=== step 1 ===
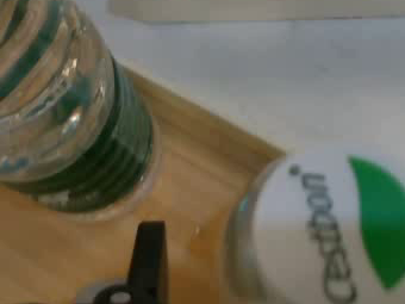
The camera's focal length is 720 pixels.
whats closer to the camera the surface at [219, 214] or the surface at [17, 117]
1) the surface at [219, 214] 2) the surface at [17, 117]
2) the surface at [17, 117]
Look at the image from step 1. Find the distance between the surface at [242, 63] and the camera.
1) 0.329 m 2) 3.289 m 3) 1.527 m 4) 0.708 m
1) 0.329 m
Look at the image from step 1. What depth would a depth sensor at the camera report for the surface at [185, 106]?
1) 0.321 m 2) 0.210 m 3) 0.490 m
1) 0.321 m
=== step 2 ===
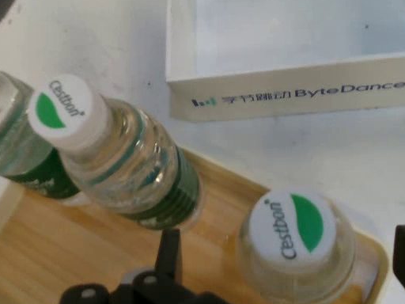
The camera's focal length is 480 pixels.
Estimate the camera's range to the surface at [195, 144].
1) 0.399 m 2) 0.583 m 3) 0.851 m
1) 0.399 m
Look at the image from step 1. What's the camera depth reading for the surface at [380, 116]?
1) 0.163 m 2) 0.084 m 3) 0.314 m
3) 0.314 m
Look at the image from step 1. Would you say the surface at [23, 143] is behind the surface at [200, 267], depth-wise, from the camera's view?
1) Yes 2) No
2) No
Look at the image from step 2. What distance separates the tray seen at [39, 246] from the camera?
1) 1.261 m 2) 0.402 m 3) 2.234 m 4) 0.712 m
2) 0.402 m
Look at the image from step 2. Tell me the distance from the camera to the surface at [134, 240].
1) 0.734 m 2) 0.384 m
2) 0.384 m
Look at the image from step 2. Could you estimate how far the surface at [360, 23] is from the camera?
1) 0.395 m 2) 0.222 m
1) 0.395 m
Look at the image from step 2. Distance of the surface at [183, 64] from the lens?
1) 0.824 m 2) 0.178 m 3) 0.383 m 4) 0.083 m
3) 0.383 m
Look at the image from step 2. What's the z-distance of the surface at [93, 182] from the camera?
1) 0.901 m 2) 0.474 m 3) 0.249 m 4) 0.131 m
3) 0.249 m
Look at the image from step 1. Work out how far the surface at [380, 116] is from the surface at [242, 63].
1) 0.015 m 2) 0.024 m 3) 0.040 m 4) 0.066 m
4) 0.066 m
